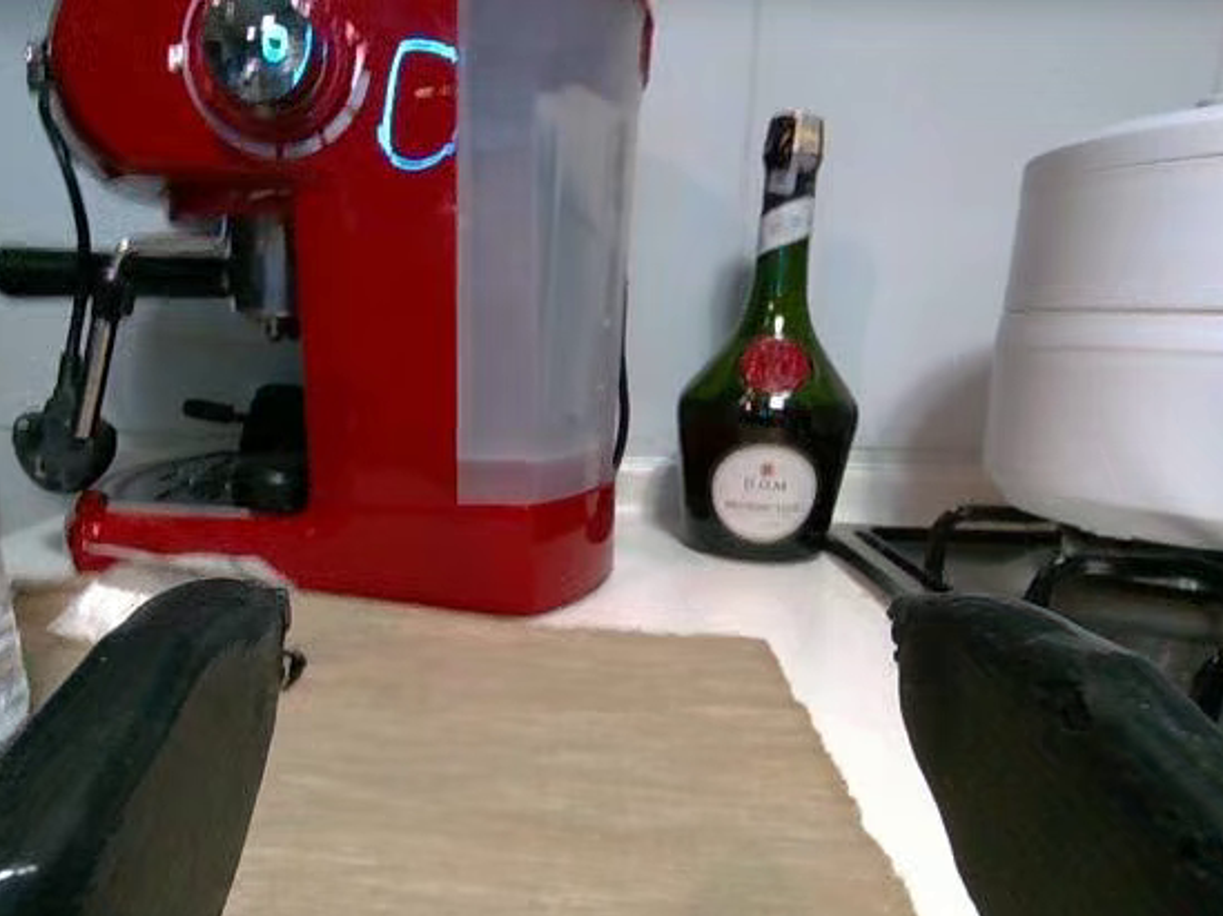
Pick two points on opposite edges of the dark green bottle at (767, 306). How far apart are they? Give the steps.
Real size ≈ 22.3 cm
Edge pixels: (767, 137), (767, 558)
Apparent size = 558 - 137 = 421 px
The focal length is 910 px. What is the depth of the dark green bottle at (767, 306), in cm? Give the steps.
Depth = focal length × real size / apparent size = 910 × 22.3 / 421 = 48.2 cm
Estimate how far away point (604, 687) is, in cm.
31.8
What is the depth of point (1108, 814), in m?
0.066
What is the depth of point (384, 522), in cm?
38.3
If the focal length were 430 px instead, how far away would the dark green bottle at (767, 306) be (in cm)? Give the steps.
Depth = focal length × real size / apparent size = 430 × 22.3 / 421 = 22.8 cm
